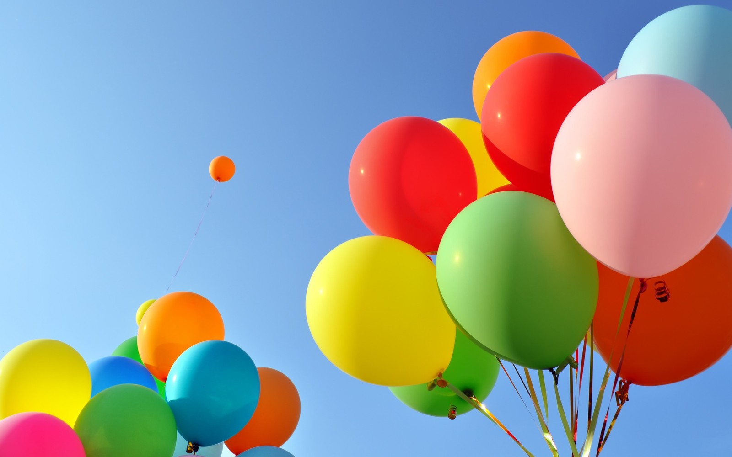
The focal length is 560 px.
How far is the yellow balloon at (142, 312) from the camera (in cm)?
636.7
